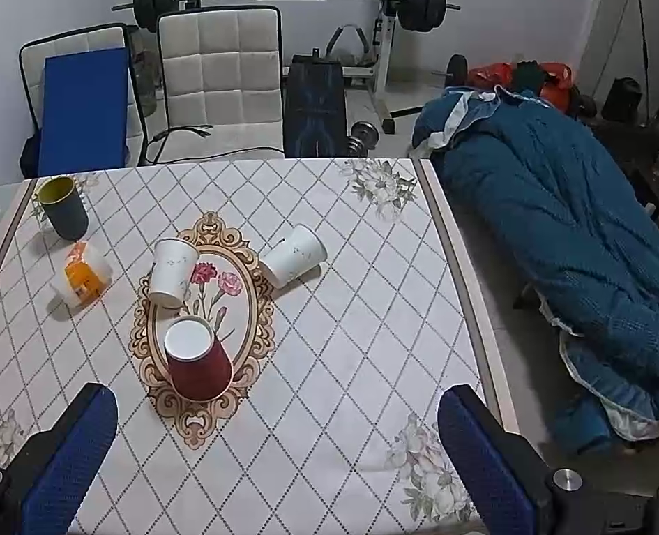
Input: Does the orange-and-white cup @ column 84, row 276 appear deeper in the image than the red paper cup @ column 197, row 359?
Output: Yes
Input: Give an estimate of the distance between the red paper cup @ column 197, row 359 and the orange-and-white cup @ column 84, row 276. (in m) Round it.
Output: 0.26 metres
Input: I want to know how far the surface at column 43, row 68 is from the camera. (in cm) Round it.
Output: 111 centimetres
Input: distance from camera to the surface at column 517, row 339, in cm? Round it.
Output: 152 centimetres
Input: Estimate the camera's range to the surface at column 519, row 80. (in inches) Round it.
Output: 85 inches
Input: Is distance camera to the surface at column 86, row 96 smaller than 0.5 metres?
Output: No
